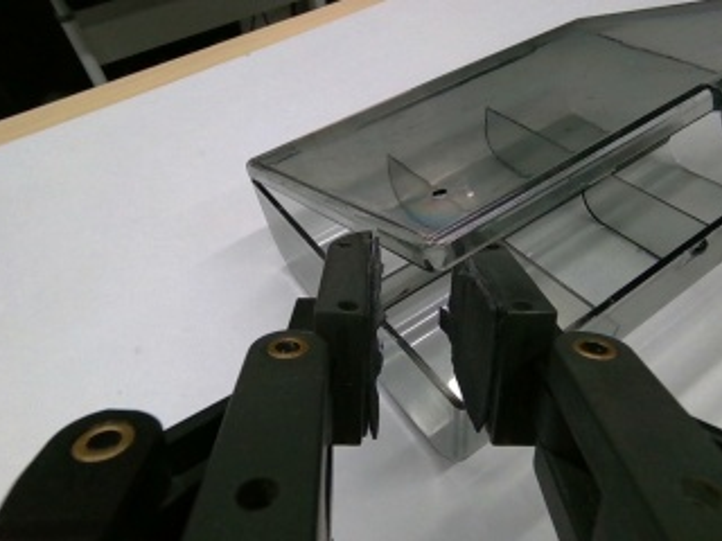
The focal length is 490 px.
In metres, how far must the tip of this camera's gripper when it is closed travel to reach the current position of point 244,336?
0.101

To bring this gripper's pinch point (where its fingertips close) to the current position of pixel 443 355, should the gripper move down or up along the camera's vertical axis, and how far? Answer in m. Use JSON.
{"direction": "down", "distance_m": 0.024}

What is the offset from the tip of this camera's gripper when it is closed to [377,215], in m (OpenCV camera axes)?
(-0.010, -0.020, 0.010)

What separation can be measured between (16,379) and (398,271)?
154mm

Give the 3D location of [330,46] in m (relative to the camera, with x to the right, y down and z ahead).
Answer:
(-0.023, -0.171, 0.372)

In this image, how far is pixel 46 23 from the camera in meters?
1.319

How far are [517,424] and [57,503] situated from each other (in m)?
0.061

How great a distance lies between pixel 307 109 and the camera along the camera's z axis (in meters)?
0.309

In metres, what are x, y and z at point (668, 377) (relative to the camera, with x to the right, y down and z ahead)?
(0.100, 0.035, 0.154)

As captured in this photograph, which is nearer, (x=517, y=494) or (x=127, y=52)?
(x=517, y=494)

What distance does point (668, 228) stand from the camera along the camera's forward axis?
19.4cm

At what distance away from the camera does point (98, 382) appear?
0.185 metres

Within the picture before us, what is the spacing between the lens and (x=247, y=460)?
0.053m

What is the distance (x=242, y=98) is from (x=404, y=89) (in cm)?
10.9

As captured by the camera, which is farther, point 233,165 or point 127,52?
point 127,52

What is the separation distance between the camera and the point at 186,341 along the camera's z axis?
194mm

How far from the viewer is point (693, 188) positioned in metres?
0.214

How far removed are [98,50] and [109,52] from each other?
0.031 metres

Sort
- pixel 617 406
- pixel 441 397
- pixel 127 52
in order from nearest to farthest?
pixel 617 406 < pixel 441 397 < pixel 127 52

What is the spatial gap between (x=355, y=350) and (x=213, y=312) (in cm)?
13.9

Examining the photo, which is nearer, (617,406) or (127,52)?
(617,406)

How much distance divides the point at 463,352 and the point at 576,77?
14.9 centimetres

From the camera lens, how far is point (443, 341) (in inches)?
6.94

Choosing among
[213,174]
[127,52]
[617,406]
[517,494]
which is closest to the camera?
[617,406]

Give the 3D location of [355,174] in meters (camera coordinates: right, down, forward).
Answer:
(-0.002, -0.032, 0.162)

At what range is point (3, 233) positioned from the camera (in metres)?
0.258

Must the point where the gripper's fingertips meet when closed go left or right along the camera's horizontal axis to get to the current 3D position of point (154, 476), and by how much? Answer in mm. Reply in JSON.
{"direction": "left", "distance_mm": 39}
